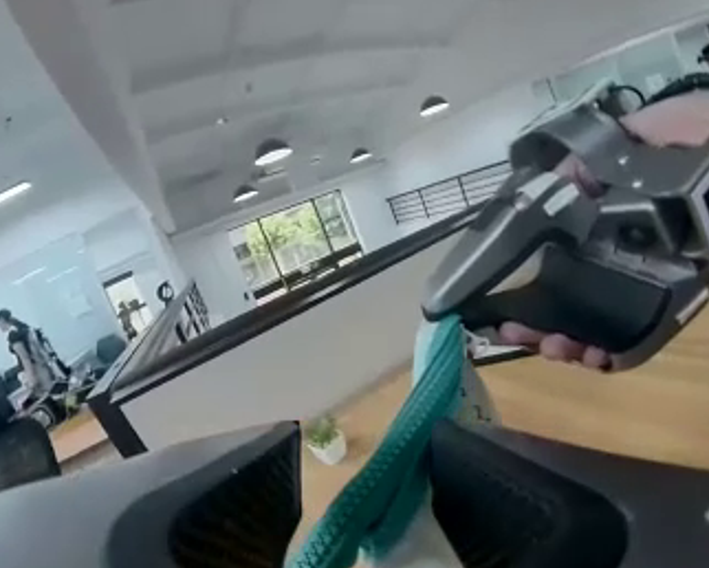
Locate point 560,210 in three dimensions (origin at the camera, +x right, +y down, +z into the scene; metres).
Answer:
(0.109, -0.038, 0.155)

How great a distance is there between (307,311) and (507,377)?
46.2cm

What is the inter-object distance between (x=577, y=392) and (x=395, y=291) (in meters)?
0.498

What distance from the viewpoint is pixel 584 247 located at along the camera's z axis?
161 mm

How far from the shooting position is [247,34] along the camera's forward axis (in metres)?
3.289

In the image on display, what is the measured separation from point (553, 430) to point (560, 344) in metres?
0.420

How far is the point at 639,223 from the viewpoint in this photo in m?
0.116

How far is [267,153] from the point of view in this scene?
4124mm

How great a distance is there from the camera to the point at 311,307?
0.768 m

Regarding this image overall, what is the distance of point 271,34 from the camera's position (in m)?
3.460

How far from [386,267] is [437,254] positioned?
0.176 meters

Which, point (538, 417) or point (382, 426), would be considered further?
point (382, 426)

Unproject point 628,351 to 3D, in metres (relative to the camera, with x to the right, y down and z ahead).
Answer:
(0.127, 0.033, 0.126)

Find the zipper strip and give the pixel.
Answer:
[384, 470]

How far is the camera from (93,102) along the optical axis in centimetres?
131.9

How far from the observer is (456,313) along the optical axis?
181mm

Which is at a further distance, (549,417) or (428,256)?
(428,256)
